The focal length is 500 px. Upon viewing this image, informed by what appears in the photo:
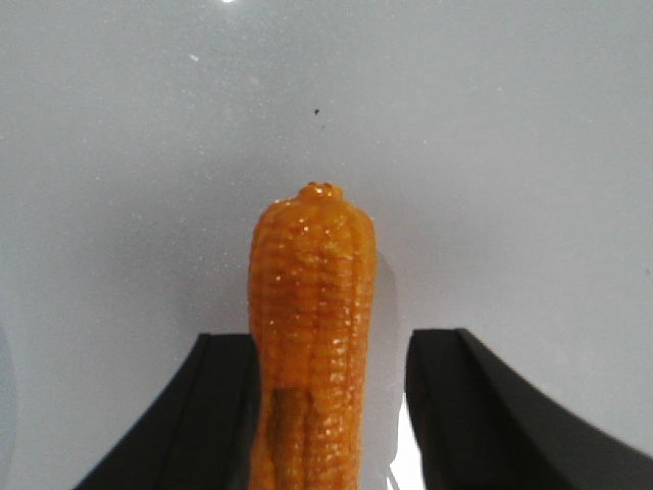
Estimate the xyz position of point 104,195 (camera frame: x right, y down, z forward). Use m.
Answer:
(-0.091, -0.016, 0.209)

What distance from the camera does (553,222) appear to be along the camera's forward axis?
200mm

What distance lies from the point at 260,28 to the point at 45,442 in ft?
0.62

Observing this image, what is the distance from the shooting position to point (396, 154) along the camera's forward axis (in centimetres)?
20.4

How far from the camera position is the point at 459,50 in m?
0.21

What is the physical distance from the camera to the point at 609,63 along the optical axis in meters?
0.20

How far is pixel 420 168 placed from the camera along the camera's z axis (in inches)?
8.02

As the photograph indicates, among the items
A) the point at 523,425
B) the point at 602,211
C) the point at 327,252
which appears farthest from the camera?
the point at 602,211

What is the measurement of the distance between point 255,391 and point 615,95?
185 millimetres

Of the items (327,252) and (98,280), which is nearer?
(327,252)

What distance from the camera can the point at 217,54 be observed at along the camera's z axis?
0.690 feet

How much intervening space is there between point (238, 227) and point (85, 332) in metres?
0.07

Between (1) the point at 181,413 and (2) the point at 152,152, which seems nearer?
(1) the point at 181,413

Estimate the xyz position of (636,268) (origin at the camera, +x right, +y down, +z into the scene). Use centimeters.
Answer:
(12.2, 1.4, 19.8)

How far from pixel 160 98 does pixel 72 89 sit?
3.7 centimetres

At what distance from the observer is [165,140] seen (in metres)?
0.21

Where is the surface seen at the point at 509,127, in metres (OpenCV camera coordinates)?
(0.075, -0.043, 0.203)

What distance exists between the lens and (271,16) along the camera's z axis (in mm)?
210

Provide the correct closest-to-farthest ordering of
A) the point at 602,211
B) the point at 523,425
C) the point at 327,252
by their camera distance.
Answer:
the point at 523,425, the point at 327,252, the point at 602,211

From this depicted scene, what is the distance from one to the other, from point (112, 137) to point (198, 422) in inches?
6.31

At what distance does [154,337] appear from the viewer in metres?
0.20

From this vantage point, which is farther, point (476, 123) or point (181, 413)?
point (476, 123)
